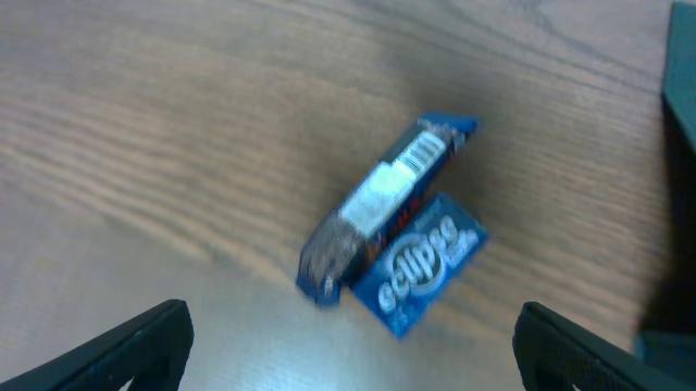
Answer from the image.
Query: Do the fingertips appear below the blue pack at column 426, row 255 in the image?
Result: yes
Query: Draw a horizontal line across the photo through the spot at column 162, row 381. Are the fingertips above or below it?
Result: above
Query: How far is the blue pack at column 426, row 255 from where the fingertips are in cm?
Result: 10.6
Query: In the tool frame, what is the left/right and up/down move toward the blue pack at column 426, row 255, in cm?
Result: 4.2 to the right; 4.1 down
